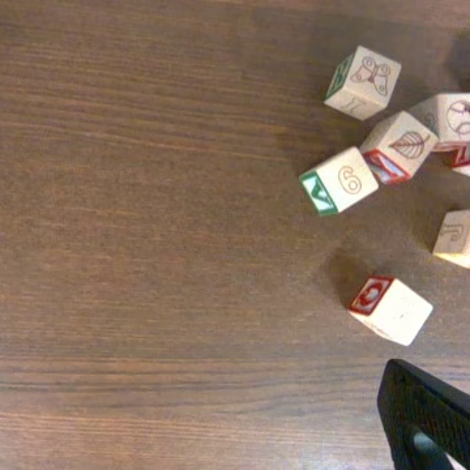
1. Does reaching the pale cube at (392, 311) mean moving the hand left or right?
right
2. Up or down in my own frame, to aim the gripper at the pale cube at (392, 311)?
down
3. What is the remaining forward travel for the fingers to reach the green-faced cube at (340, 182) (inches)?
roughly 6.8 in
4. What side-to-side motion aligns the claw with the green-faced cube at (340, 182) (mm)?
right: 100 mm
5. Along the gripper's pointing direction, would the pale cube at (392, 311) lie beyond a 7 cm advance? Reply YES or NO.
YES
